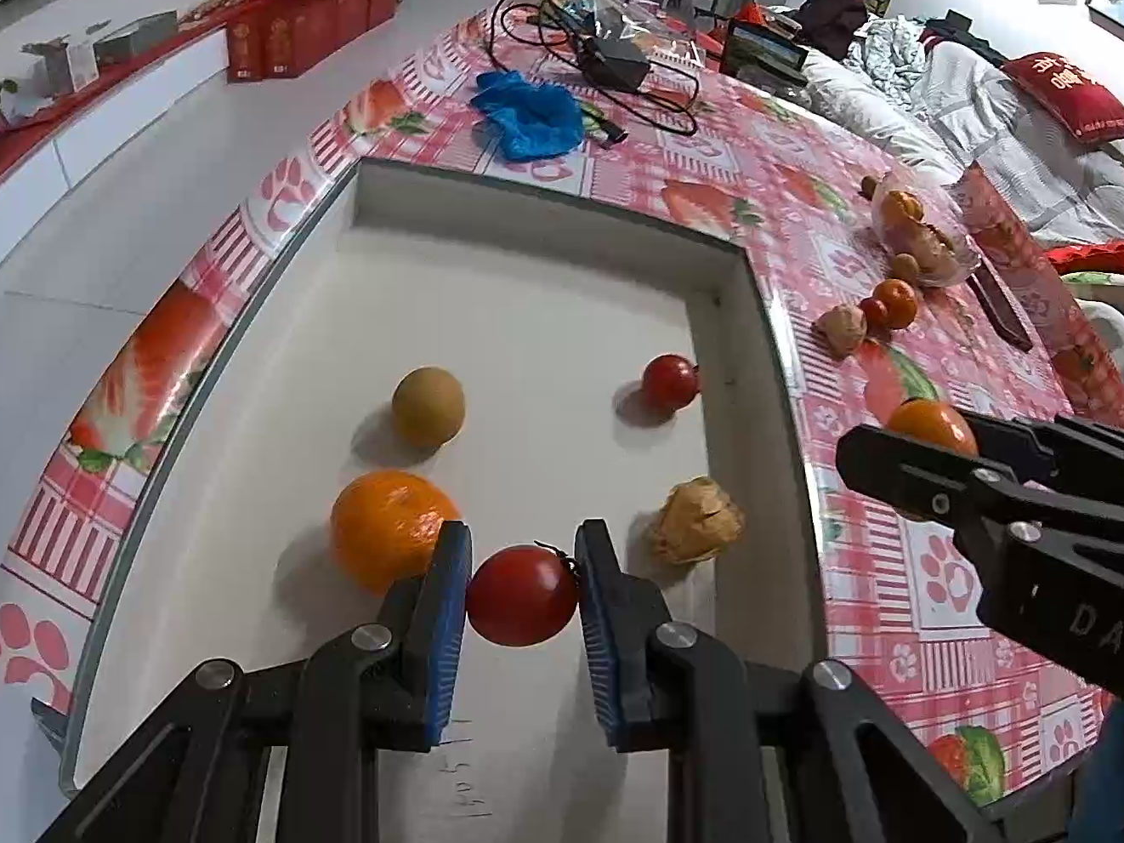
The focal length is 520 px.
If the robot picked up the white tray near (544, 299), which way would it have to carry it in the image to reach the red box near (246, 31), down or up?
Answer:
up
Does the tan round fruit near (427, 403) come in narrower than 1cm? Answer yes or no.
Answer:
no
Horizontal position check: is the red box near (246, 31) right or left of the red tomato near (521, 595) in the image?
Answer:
left
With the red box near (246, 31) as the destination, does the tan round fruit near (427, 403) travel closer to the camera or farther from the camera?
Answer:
farther
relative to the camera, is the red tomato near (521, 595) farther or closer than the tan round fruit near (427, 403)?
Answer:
closer
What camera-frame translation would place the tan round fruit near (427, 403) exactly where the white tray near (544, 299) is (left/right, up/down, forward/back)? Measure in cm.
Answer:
right 4.2cm / up 4.9cm / forward 7.3cm
